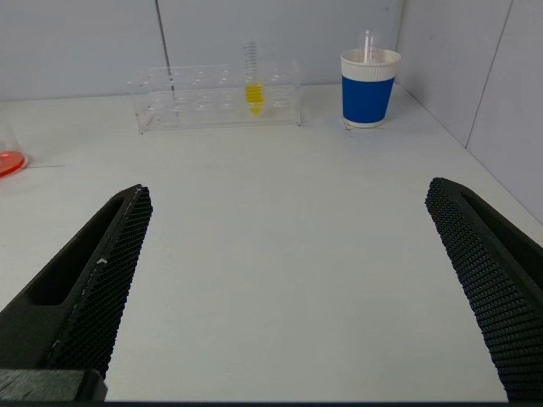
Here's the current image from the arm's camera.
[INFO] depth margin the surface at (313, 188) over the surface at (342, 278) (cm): 10.5
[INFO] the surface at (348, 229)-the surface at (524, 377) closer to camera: surface at (524, 377)
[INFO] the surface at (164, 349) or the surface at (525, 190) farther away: surface at (525, 190)
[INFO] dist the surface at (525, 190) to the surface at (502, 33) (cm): 16.5
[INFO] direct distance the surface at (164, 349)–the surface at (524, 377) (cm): 22.0
